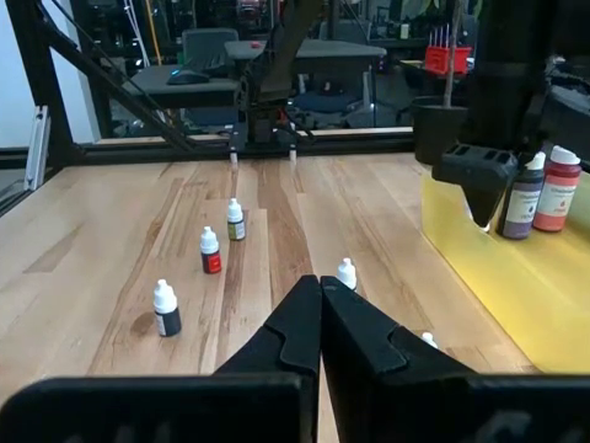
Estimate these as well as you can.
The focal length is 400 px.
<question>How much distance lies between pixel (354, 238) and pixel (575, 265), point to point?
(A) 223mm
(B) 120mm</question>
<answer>(A)</answer>
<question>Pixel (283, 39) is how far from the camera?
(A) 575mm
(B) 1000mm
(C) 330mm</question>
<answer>(A)</answer>
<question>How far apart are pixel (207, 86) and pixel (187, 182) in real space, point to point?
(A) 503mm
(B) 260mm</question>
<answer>(A)</answer>
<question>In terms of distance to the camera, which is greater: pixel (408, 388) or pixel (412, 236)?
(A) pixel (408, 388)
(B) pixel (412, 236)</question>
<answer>(B)</answer>
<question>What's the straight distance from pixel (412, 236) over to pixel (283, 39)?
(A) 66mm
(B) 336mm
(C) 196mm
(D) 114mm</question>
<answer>(B)</answer>
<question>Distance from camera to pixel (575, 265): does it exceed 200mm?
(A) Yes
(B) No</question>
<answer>(A)</answer>
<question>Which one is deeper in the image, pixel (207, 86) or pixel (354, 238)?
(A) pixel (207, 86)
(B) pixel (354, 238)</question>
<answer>(A)</answer>
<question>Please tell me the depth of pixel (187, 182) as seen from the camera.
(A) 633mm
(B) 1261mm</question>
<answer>(A)</answer>
